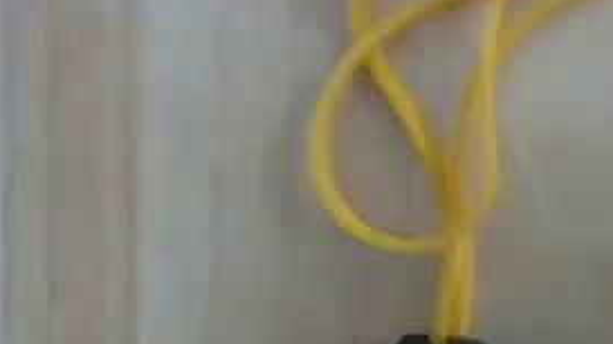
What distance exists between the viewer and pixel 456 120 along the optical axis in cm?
9.4

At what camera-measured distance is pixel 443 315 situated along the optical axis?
0.306ft

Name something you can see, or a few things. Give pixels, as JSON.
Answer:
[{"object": "yellow rubber band", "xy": [423, 118]}]

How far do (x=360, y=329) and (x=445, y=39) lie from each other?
0.129 ft

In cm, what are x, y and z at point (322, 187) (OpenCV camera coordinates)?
(0.2, 0.2, 9.8)

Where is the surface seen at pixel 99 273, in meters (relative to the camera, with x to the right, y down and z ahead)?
(-0.029, 0.014, 0.106)

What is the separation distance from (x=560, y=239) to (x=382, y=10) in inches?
1.45

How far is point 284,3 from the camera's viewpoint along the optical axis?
0.324ft

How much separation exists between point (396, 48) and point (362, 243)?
0.03 m

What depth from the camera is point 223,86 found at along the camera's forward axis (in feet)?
0.33

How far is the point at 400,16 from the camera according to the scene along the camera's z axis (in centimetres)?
9.5

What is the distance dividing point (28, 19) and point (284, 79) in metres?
0.04

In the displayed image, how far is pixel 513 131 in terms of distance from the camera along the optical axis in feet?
0.30

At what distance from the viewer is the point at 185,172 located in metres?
0.10

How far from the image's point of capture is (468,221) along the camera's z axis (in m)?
0.09
